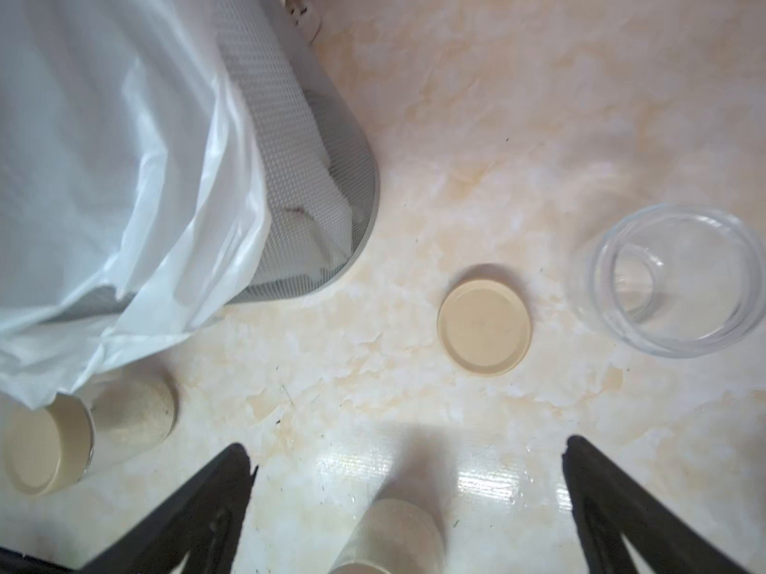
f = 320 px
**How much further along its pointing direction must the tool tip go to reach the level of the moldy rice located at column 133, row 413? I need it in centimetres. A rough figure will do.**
18

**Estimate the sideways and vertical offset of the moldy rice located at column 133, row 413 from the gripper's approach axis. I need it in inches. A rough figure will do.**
12 to the left; 7 down

